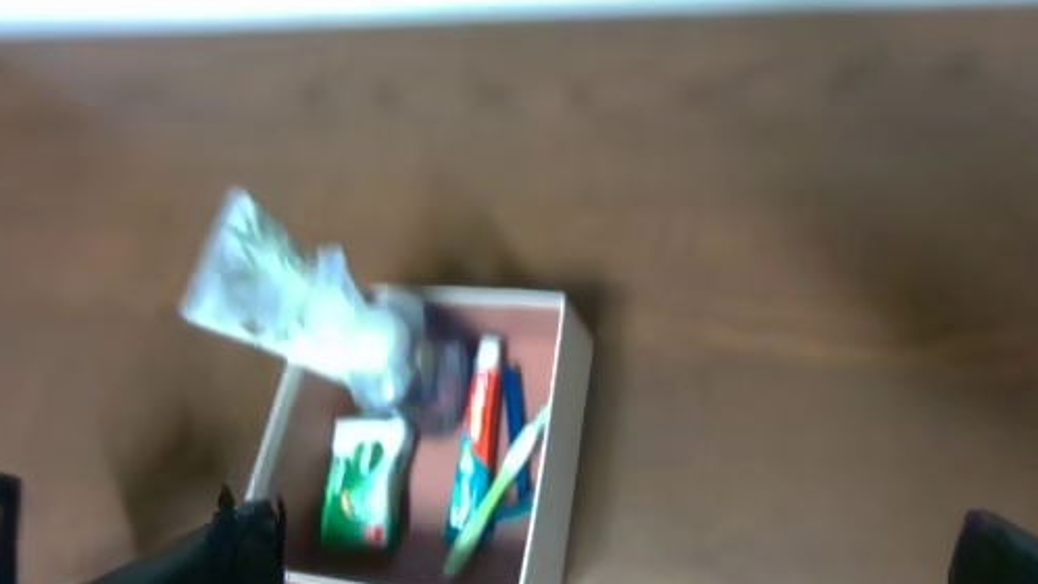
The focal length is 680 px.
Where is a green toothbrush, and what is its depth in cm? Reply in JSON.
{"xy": [522, 449], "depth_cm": 47.5}
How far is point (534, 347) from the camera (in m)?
0.54
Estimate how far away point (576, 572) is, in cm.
46.7
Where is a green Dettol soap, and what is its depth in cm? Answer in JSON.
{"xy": [359, 514], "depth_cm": 45.7}
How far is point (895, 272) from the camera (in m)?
0.51
